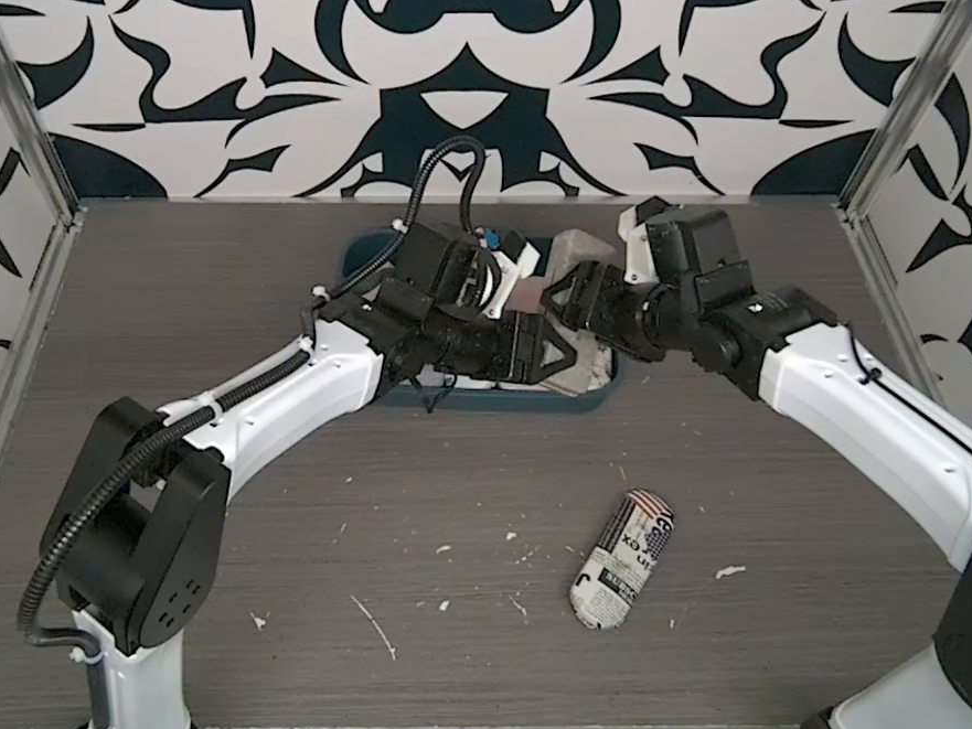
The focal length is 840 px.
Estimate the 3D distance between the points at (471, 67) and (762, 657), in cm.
76.8
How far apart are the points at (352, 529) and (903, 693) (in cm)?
53.8
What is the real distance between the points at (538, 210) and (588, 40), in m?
0.267
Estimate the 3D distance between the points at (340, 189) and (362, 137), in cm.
10.9
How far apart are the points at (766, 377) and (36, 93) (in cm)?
98.6
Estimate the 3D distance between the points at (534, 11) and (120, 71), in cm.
54.0
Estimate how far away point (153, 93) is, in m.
1.126
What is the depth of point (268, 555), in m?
0.904
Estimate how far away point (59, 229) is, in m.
1.268
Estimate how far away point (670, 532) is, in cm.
89.5
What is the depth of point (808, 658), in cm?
84.2
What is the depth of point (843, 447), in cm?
55.7
